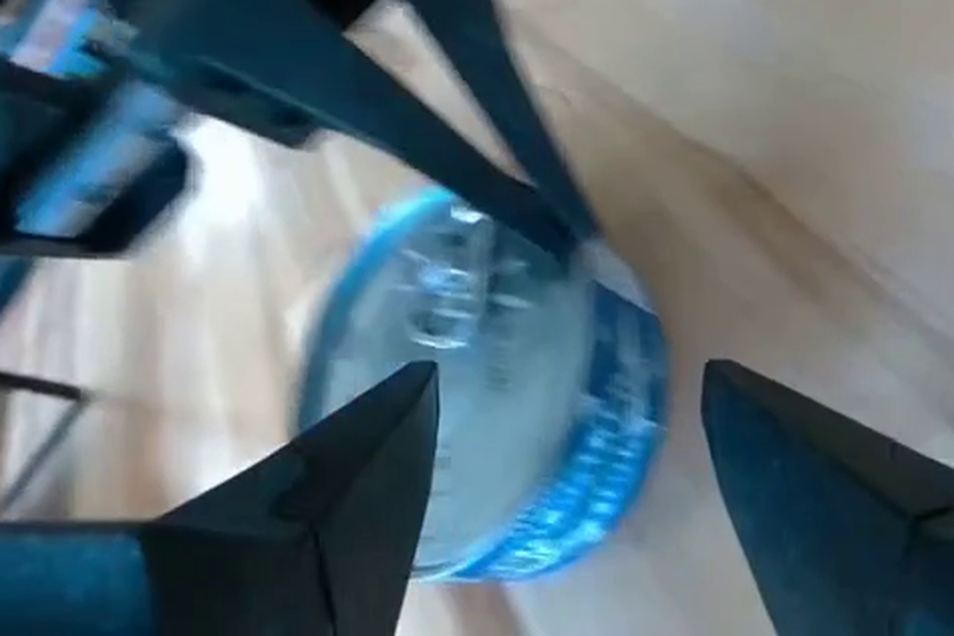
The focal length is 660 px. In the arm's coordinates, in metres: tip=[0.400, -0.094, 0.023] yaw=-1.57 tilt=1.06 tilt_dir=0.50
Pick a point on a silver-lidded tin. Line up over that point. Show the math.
Silver-lidded tin: at (536, 327)
Spot straight below the gripper: (606, 405)
Gap right in the image ≈ -0.010 m
Gap up in the image ≈ 0.017 m
Image right, in the arm's axes = (cos(yaw), sin(yaw)) = (cos(-1.57), sin(-1.57)) = (0.001, -1.000)
Image up, in the arm's axes = (-sin(yaw), cos(yaw)) = (1.000, 0.001)
Move = gap right × image right + gap up × image up = -0.010 × (0.001, -1.000) + 0.017 × (1.000, 0.001) = (0.017, 0.010) m
New position = tip + move = (0.400, -0.094) + (0.017, 0.010) = (0.417, -0.084) m
Distance to move = √(0.017² + 0.010²) = 0.01972 m
Lined up before moving (within 0.02 m)? 0.01972 < 0.02, so yes
